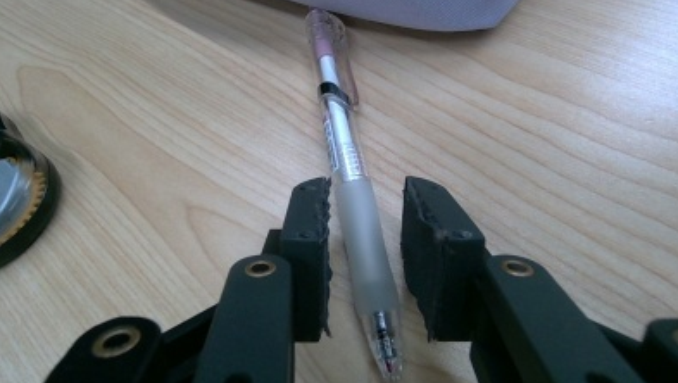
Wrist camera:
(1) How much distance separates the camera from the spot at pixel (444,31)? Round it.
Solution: 16 cm.
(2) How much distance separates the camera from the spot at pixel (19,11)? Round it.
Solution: 20 cm.
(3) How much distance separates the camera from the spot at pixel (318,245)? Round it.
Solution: 7 cm.
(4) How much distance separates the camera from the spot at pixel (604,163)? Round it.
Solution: 12 cm.
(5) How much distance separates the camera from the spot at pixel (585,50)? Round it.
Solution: 14 cm.
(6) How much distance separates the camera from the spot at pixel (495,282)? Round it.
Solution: 7 cm.
